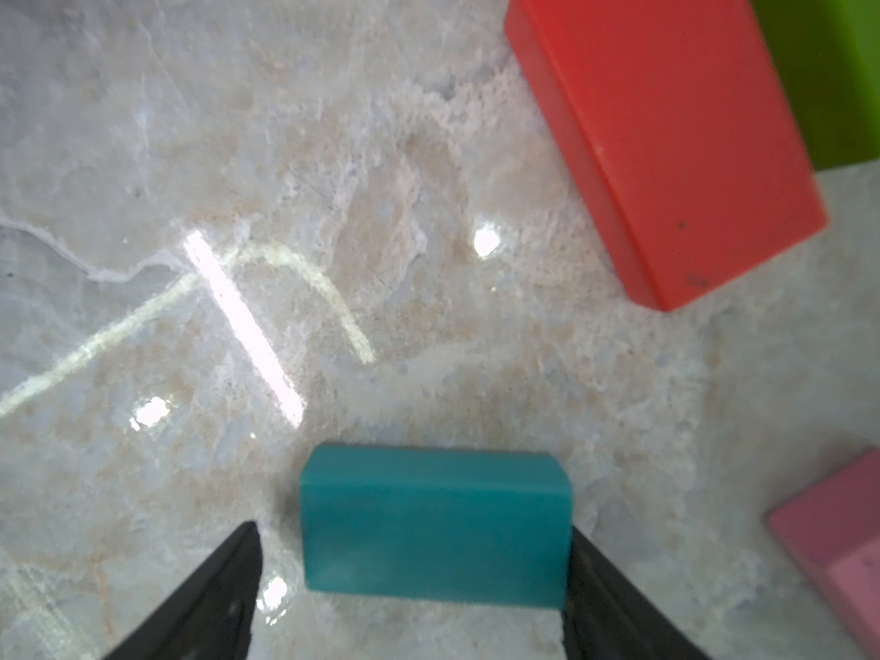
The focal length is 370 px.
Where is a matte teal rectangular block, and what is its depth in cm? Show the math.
Position in the image: (421, 523)
Edge pixels: (301, 514), (571, 532)
Size in pixels = √((571 - 301)² + (532 - 514)²) = 271 px
Physical size ≈ 6.0 cm
Depth = focal length × physical size / size in pixels = 370 × 6.0 / 271 = 8.2 cm
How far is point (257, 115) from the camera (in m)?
0.083
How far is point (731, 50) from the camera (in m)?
0.062
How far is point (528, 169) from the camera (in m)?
0.081
